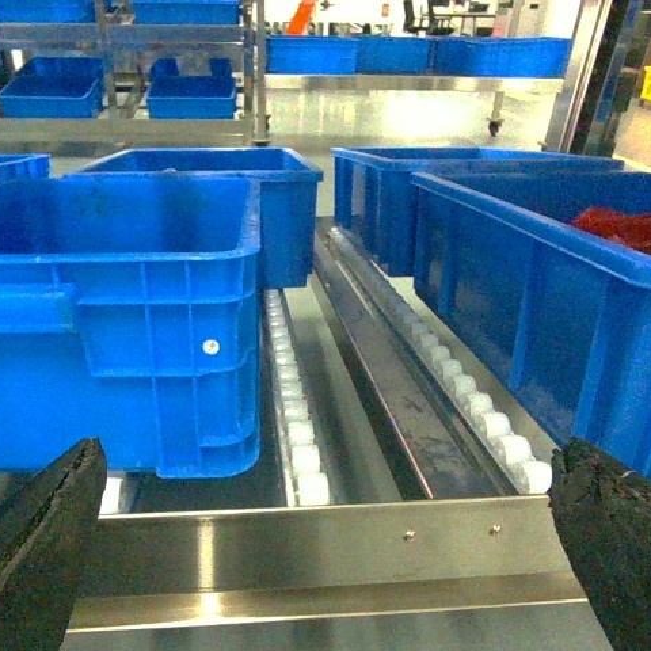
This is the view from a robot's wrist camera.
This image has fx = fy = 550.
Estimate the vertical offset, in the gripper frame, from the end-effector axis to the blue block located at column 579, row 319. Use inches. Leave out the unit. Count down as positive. 4.5
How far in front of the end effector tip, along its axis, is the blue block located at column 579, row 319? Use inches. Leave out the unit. 10.7
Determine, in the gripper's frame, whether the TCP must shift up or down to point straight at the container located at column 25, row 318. down
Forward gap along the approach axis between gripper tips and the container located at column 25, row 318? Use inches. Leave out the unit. 7.9
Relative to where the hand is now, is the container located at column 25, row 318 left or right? left
